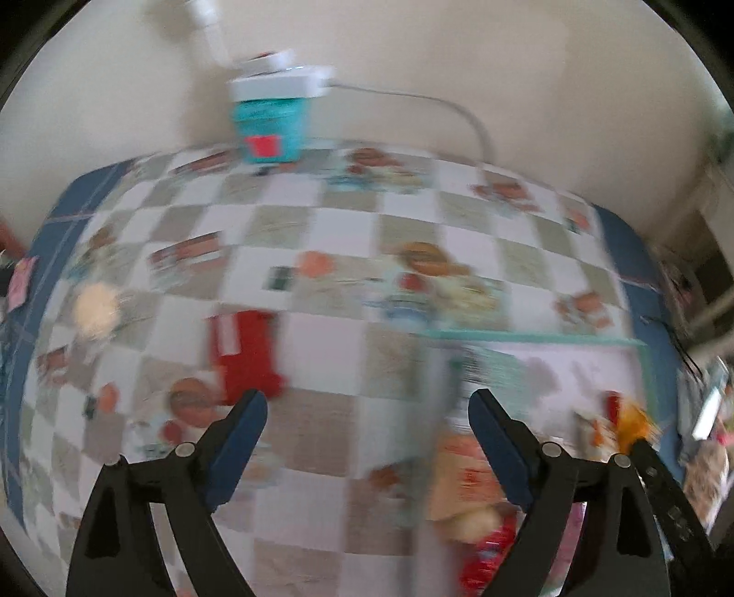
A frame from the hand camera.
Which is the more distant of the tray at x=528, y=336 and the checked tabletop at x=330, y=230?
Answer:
The checked tabletop is deeper.
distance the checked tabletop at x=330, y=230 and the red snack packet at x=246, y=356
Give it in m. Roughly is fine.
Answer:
Somewhere around 0.15 m.
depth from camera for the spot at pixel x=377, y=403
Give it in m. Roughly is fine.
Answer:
I'd estimate 0.20 m.
